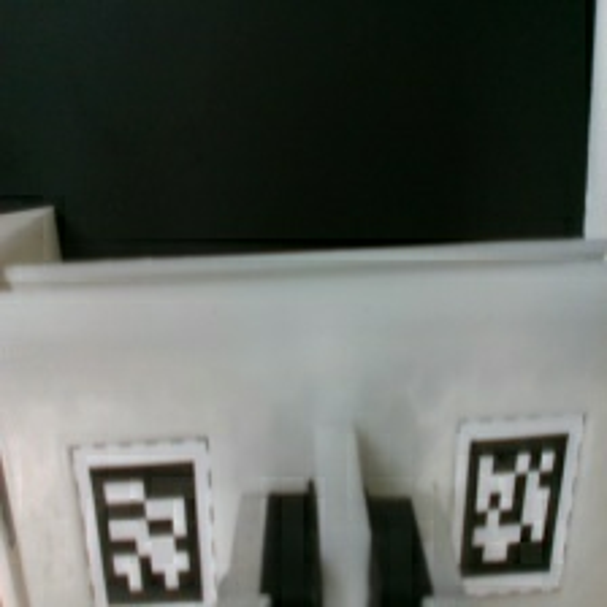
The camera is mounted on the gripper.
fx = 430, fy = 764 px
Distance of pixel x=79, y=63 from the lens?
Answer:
approximately 131 mm
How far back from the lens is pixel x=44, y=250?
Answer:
approximately 134 mm
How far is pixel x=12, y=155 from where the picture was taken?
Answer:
approximately 135 mm
